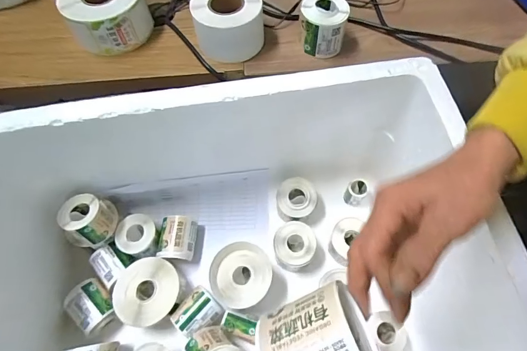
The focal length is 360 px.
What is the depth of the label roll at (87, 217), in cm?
53.3
